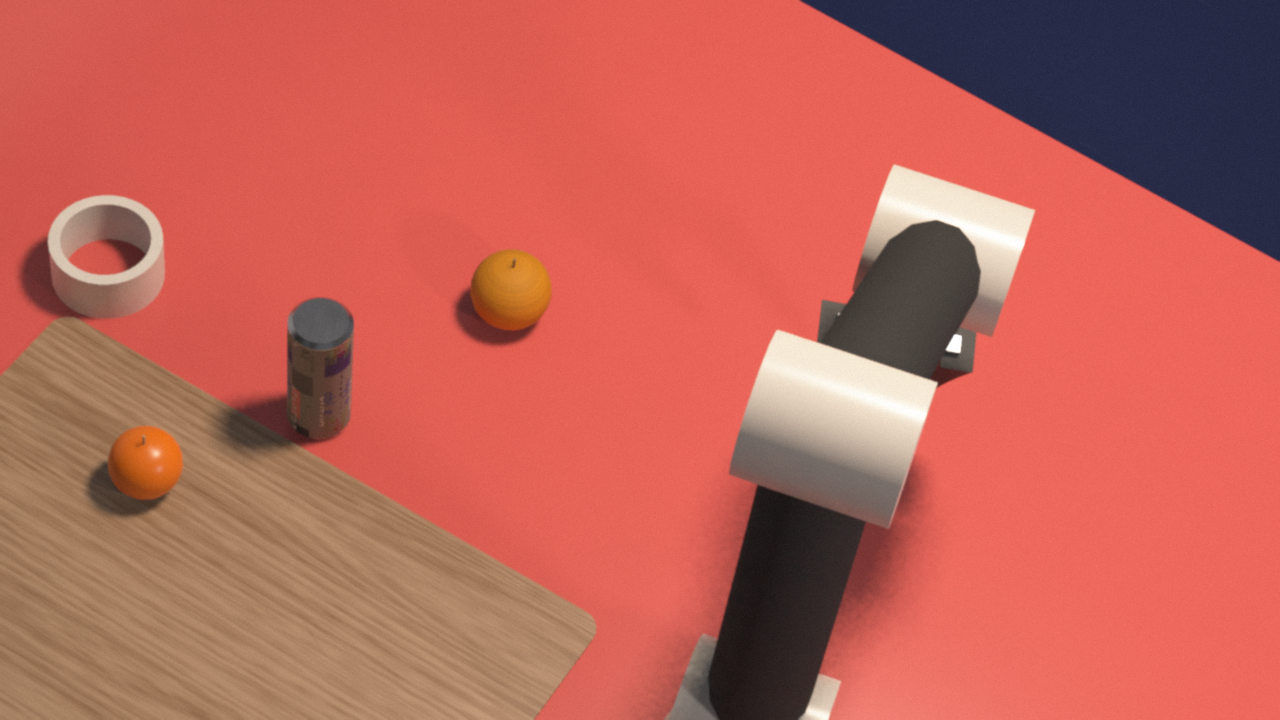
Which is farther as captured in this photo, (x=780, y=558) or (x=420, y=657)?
(x=420, y=657)

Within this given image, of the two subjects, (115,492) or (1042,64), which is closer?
(115,492)

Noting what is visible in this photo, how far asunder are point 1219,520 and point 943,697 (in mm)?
309

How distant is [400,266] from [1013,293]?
0.54 metres

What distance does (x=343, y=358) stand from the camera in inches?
90.76

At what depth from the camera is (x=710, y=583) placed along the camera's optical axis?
2345 millimetres

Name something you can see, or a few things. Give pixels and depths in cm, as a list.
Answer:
- can (319, 367): 230.1 cm

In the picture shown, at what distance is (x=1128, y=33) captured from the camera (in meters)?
3.69

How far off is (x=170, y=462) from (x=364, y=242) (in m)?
0.31

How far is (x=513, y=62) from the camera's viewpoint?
265.4cm

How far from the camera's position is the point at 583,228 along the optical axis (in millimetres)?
2548

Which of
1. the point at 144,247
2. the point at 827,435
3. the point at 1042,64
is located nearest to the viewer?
the point at 827,435

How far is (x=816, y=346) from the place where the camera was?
1879 millimetres

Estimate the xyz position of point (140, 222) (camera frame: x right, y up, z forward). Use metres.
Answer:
(-0.426, 0.117, 2.453)

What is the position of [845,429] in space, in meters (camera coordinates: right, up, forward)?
(0.132, -0.045, 1.842)

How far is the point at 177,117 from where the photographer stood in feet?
8.45

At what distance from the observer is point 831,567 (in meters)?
1.95

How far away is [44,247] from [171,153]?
0.15m
